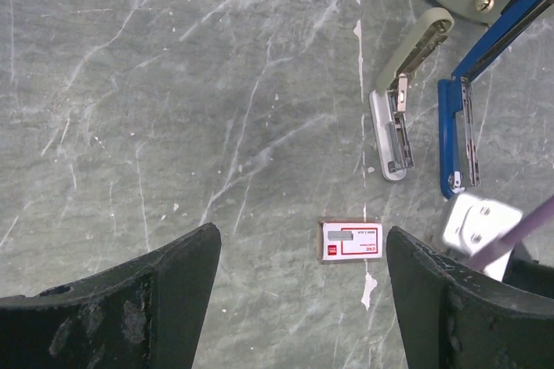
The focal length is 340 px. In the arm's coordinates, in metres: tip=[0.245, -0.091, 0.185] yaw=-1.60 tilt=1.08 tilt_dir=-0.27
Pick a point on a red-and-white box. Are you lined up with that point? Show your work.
Red-and-white box: pixel (352, 238)
Going straight down, the gripper lands at: (229, 233)
Error right in the picture ≈ 0.120 m
Error up in the picture ≈ -0.002 m
Picture right, in the arm's axes = (cos(yaw), sin(yaw)) = (cos(-1.60), sin(-1.60)) = (-0.029, -1.000)
Picture up, in the arm's axes = (-sin(yaw), cos(yaw)) = (1.000, -0.029)
Move = error right * picture right + error up * picture up = 0.120 * (-0.029, -1.000) + (-0.002) * (1.000, -0.029) = (-0.005, -0.120) m
New position = tip + move = (0.245, -0.091) + (-0.005, -0.120) = (0.240, -0.211) m
Distance to move = sqrt((-0.005)^2 + (-0.120)^2) = 0.120 m
Lined up (within 0.02 m)? 0.120 >= 0.02, so no
